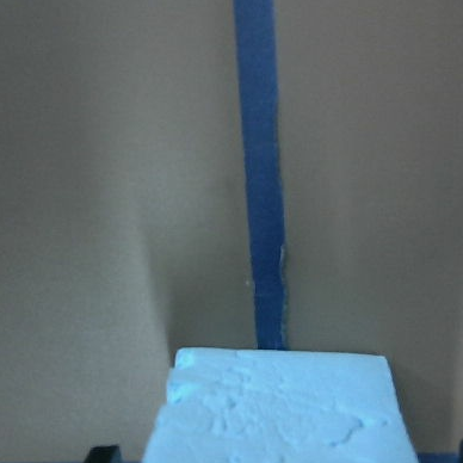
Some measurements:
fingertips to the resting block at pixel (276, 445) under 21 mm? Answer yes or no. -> no
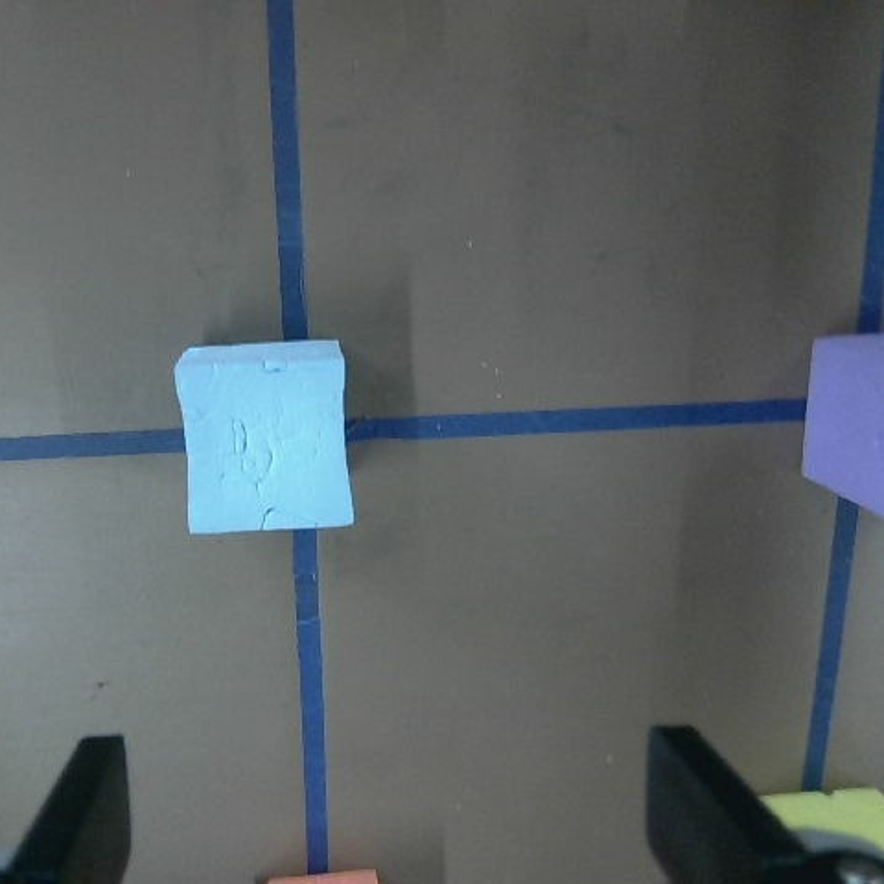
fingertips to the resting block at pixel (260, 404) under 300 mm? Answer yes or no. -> yes
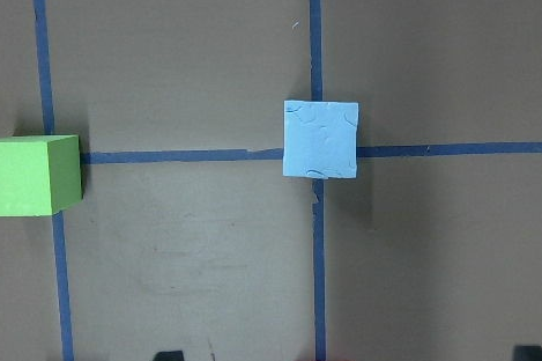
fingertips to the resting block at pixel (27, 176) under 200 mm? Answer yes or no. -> no
